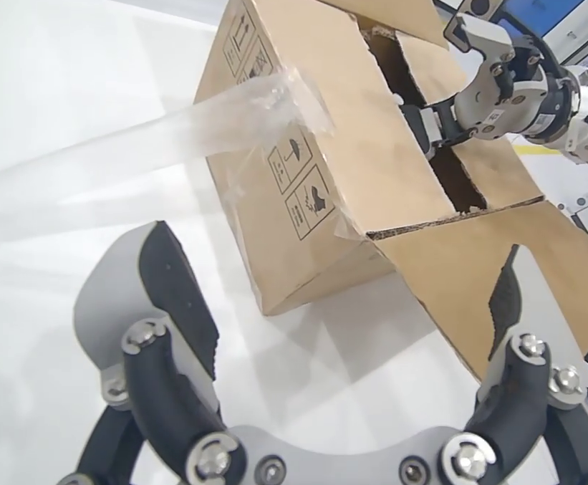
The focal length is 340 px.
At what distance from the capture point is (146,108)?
0.371m

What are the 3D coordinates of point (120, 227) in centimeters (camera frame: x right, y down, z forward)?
(-14.5, -1.3, 30.6)

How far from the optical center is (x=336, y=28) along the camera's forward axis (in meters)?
0.294

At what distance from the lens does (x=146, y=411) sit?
2.86 inches

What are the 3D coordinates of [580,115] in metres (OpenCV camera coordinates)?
(0.257, -0.115, 0.267)

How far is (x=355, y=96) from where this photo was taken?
0.867ft

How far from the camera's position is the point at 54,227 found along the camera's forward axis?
283mm

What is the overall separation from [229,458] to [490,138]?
339 mm

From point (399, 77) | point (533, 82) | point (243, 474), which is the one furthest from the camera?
point (399, 77)

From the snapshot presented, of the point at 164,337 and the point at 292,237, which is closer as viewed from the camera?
the point at 164,337

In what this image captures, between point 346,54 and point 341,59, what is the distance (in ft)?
0.040

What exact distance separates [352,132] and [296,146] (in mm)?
43

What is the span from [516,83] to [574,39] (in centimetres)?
622.0

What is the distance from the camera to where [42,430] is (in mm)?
228

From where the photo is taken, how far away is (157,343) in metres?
0.082

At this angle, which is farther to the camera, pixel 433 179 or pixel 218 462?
pixel 433 179

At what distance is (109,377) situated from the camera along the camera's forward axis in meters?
0.085

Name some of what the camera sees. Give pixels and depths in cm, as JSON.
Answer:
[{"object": "open-topped cardboard box", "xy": [369, 130], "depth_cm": 25.3}]
